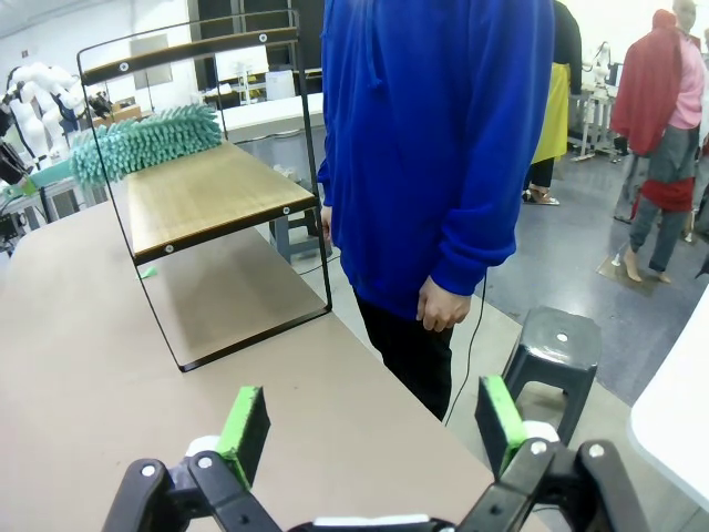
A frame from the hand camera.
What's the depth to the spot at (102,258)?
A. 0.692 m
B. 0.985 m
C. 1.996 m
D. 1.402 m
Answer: A. 0.692 m
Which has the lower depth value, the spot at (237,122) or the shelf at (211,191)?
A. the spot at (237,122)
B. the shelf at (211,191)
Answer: B. the shelf at (211,191)
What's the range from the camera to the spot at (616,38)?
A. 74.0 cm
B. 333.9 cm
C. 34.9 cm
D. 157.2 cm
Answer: B. 333.9 cm
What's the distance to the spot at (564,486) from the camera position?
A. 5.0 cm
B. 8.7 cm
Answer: B. 8.7 cm
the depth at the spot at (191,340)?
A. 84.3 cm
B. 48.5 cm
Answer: B. 48.5 cm
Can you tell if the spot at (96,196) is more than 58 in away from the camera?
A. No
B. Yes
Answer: B. Yes
